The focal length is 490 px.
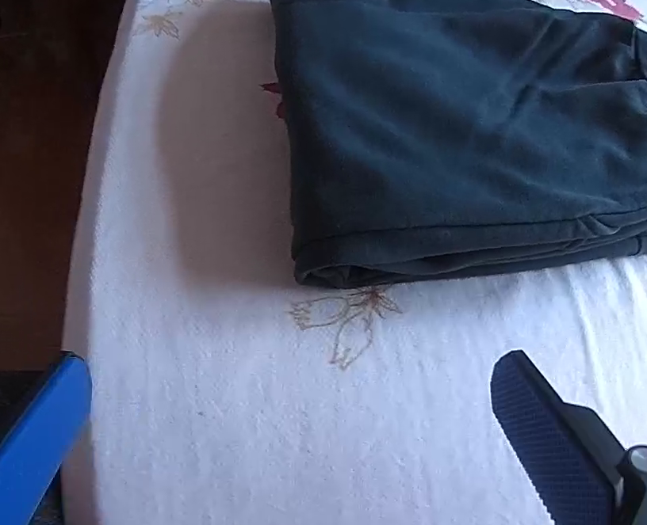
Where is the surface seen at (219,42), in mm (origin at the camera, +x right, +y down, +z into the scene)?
(-69, -149, 301)

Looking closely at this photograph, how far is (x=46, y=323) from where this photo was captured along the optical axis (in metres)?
0.663

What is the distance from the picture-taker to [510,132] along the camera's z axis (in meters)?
0.224

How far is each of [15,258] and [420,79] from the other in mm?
743

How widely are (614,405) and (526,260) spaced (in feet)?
0.294

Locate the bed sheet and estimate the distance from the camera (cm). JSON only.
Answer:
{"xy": [289, 483], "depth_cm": 17.1}

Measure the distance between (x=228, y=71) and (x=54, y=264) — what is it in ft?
1.925

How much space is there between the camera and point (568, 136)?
232 mm

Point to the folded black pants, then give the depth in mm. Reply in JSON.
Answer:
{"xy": [471, 119], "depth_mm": 223}

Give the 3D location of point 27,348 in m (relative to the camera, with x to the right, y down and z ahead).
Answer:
(-0.446, 0.140, 0.637)

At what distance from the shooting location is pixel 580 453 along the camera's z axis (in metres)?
0.076

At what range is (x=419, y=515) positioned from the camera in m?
0.171

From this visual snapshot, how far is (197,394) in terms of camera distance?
0.183 meters

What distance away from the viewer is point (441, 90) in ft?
0.752

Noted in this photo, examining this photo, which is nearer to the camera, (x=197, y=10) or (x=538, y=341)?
(x=538, y=341)

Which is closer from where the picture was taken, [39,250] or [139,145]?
[139,145]

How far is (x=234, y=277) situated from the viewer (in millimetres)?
212

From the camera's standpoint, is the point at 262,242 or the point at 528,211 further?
the point at 262,242

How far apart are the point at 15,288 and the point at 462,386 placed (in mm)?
732
